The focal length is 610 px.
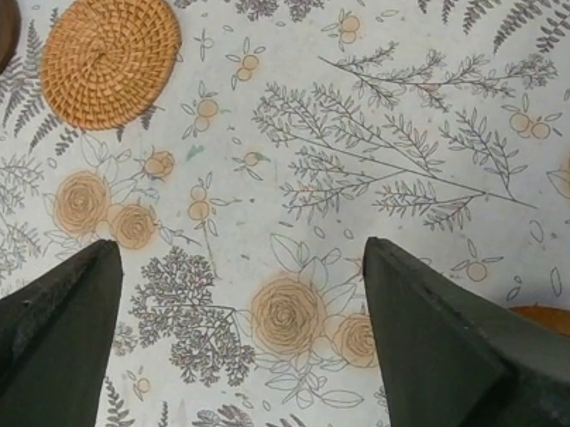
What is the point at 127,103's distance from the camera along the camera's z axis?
1.201 ft

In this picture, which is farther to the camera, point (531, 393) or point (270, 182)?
point (270, 182)

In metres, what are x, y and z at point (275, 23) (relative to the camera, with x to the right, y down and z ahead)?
(-0.006, -0.112, 0.353)

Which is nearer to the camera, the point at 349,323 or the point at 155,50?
the point at 349,323

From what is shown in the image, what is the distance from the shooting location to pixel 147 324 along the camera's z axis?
34.5 centimetres

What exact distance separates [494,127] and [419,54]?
2.20 inches

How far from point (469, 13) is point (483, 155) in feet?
0.26

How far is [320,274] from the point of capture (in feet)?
1.06

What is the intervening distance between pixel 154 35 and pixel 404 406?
309 mm

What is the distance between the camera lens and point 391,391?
0.13 metres

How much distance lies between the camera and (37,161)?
384 mm

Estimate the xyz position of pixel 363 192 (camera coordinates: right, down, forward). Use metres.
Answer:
(0.040, -0.012, 0.324)

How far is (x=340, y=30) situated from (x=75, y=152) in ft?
0.59

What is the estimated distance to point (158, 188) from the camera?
35.7 centimetres

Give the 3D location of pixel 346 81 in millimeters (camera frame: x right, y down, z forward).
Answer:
(33, -73, 336)

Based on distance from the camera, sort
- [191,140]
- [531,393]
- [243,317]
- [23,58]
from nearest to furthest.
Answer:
[531,393] → [243,317] → [191,140] → [23,58]

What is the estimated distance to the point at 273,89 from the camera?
1.138ft

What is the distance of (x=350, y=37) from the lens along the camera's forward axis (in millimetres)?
339

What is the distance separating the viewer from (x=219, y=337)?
0.33 meters

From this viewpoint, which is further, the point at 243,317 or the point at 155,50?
the point at 155,50

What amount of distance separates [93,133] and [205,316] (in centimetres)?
13.7

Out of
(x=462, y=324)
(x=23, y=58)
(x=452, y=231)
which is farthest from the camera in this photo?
(x=23, y=58)

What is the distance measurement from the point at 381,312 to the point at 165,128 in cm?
25.8
